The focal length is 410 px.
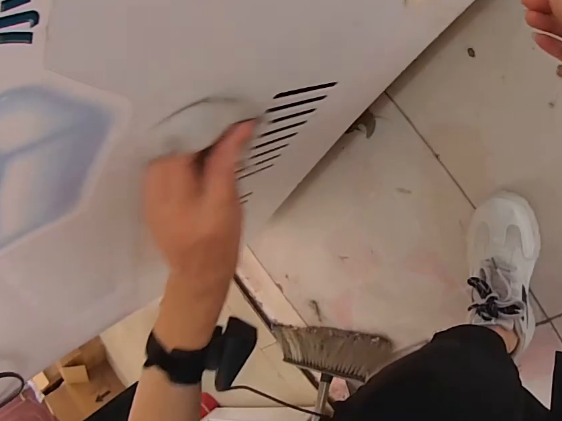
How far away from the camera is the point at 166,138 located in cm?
25.6

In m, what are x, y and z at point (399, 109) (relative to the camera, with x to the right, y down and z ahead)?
(0.162, -0.144, 0.551)

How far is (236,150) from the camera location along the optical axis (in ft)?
0.941

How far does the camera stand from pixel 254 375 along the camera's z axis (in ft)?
3.634

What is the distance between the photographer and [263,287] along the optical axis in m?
0.934

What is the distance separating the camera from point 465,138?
19.05 inches

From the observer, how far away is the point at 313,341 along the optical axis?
837mm

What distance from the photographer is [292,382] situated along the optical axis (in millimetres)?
1011

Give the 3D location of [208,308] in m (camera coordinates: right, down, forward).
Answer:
(-0.059, 0.077, 0.323)

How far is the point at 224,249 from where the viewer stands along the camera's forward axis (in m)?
0.306

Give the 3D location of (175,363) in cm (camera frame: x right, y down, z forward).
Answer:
(-9.4, 12.8, 32.9)

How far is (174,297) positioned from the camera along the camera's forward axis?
1.061ft
